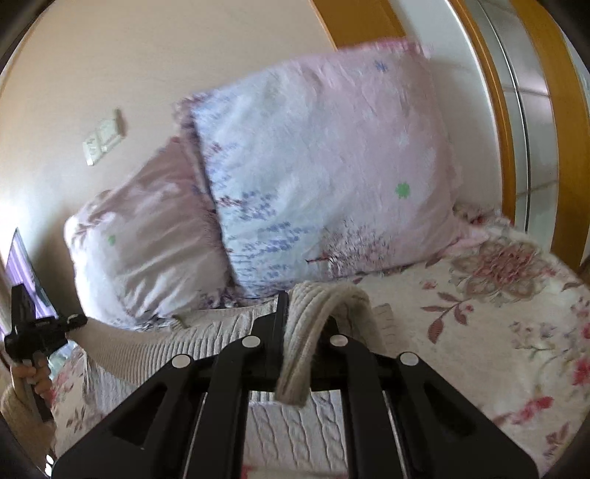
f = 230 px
Query: Is it more than 10 centimetres from the camera to the spot at pixel x=263, y=128? Return a boolean.
Result: true
Query: In the actual world, the spot at pixel x=318, y=370 is how far from the spot at pixel x=196, y=306? Roughly is fine. Spell it out.
Result: thirty-seven centimetres
Query: closer one? the spot at pixel x=317, y=125 / the spot at pixel x=250, y=270
Result: the spot at pixel x=317, y=125
Query: What is the depth separation between the spot at pixel x=318, y=370 and the spot at pixel x=339, y=156, the farther of the two? Roughly is fine. Spell it out.
Result: twenty-two centimetres
Query: Of the spot at pixel x=196, y=306 and the spot at pixel x=394, y=194, which lies nearer to the camera?
Result: the spot at pixel x=394, y=194
Query: Q: distance between the spot at pixel x=250, y=270 and the spot at pixel x=263, y=128? Roughly is fine. Spell it out.
Result: twenty-three centimetres
